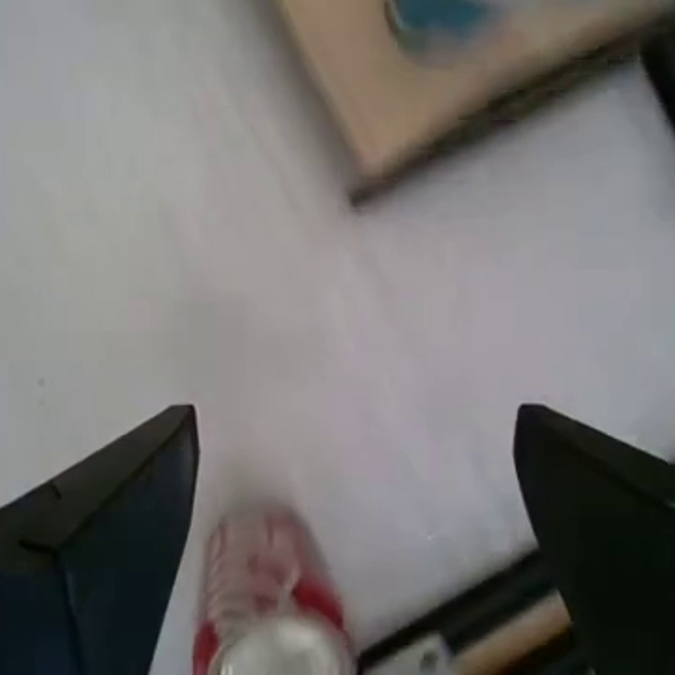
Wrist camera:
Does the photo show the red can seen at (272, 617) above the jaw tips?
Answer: no
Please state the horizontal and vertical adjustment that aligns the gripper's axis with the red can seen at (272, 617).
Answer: 22 millimeters to the left and 120 millimeters down
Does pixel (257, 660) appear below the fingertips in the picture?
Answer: yes
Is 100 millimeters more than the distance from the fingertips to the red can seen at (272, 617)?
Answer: no
